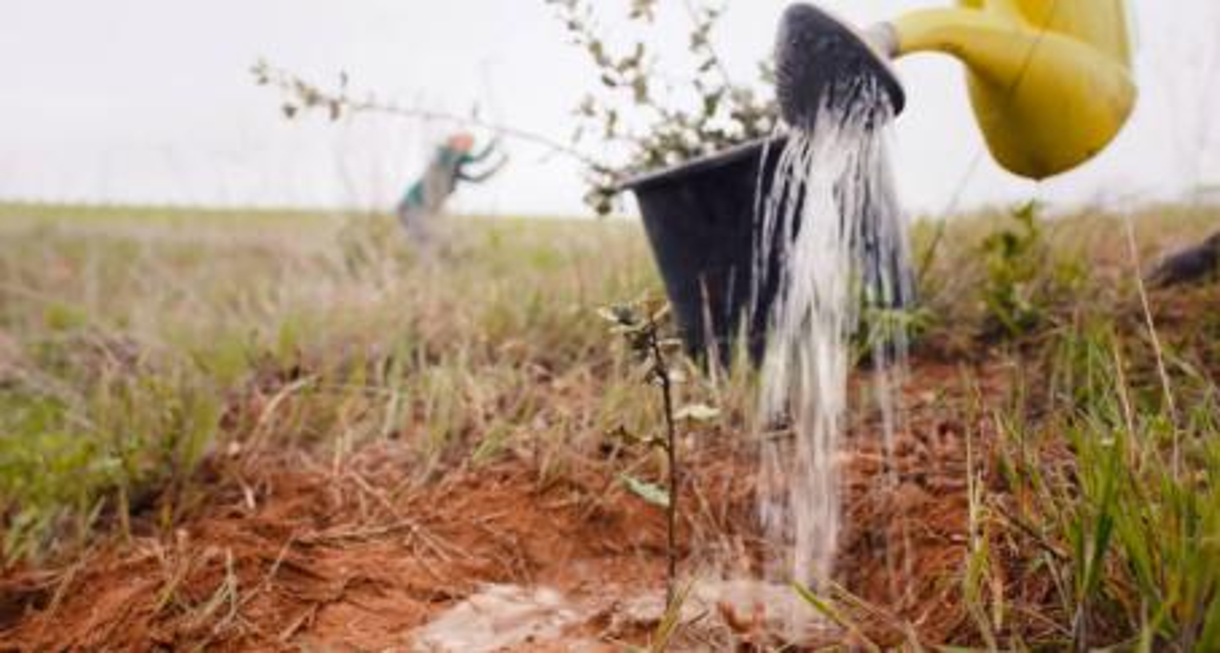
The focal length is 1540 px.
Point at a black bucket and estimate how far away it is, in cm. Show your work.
Pixel: (713, 243)
Edge pixels: (708, 157), (721, 358)
Size in the image = √((721 - 708)² + (358 - 157)²) = 201 px
Real size ≈ 26.0 cm
Depth = focal length × real size / size in the image = 1540 × 26.0 / 201 = 199.2 cm
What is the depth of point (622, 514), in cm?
165.1
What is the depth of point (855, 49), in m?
1.55
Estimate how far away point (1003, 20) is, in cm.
167.5
